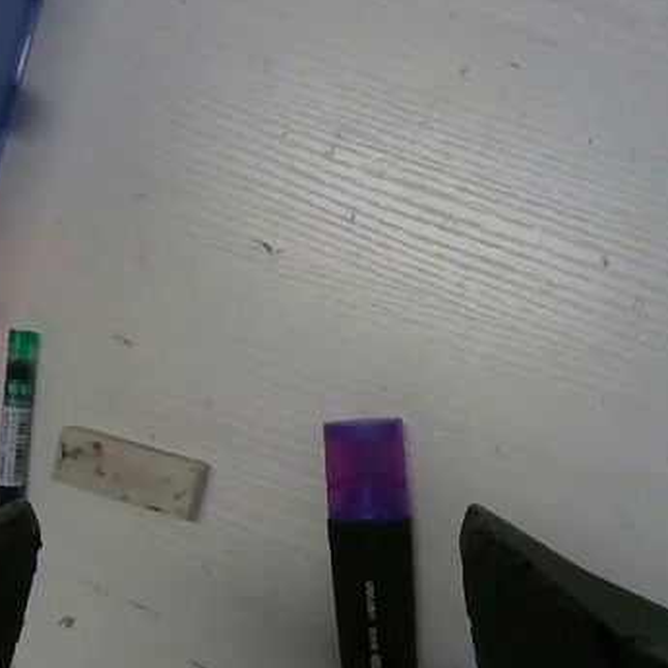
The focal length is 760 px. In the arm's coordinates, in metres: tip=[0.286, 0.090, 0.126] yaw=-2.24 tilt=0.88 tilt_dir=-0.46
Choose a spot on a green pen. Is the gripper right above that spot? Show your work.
Green pen: at (22, 343)
Where the gripper would land: (337, 477)
Offset right in the image ≈ -0.120 m
Offset up in the image ≈ 0.045 m
Image right, in the arm's axes = (cos(yaw), sin(yaw)) = (cos(-2.24), sin(-2.24)) = (-0.620, -0.784)
Image up, in the arm's axes = (-sin(yaw), cos(yaw)) = (0.784, -0.620)
Move = offset right × image right + offset up × image up = -0.120 × (-0.620, -0.784) + 0.045 × (0.784, -0.620) = (0.110, 0.066) m
Target = tip + move = (0.286, 0.090) + (0.110, 0.066) = (0.396, 0.156) m
Length of the move = √(0.110² + 0.066²) = 0.128 m
Lined up (within 0.02 m)? 0.128 ≥ 0.02, so no
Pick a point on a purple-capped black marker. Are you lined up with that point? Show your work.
Purple-capped black marker: at (366, 475)
Where the gripper would land: (337, 477)
Offset right in the image ≈ 0.009 m
Offset up in the image ≈ 0.001 m
Image right, in the arm's axes = (cos(yaw), sin(yaw)) = (cos(-2.24), sin(-2.24)) = (-0.620, -0.784)
Image up, in the arm's axes = (-sin(yaw), cos(yaw)) = (0.784, -0.620)
Move = offset right × image right + offset up × image up = 0.009 × (-0.620, -0.784) + 0.001 × (0.784, -0.620) = (-0.005, -0.008) m
Target = tip + move = (0.286, 0.090) + (-0.005, -0.008) = (0.281, 0.082) m
Length of the move = √((-0.005)² + (-0.008)²) = 0.009 m
Lined up (within 0.02 m)? 0.009 < 0.02, so yes
